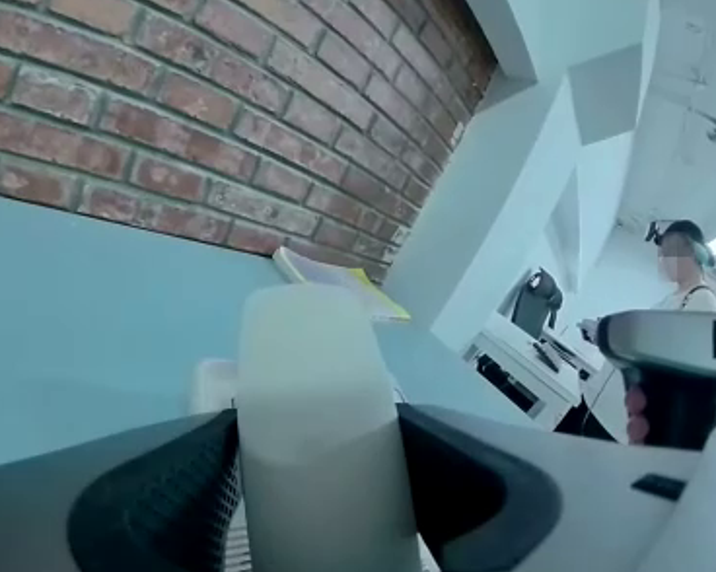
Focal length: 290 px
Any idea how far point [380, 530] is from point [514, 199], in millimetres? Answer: 749 mm
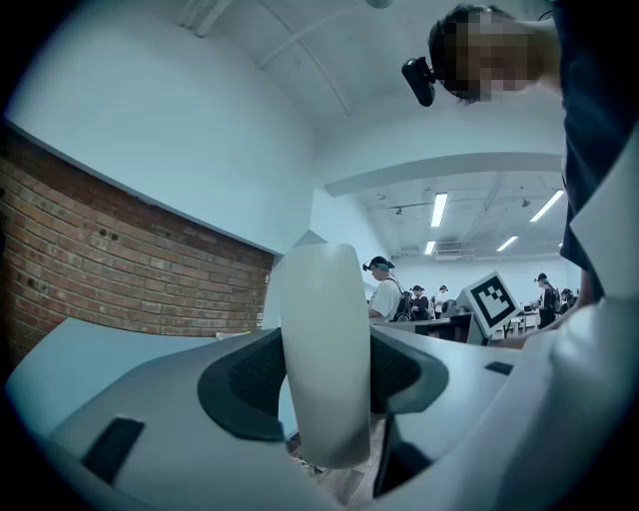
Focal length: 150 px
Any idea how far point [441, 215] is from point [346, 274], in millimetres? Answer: 3488 mm
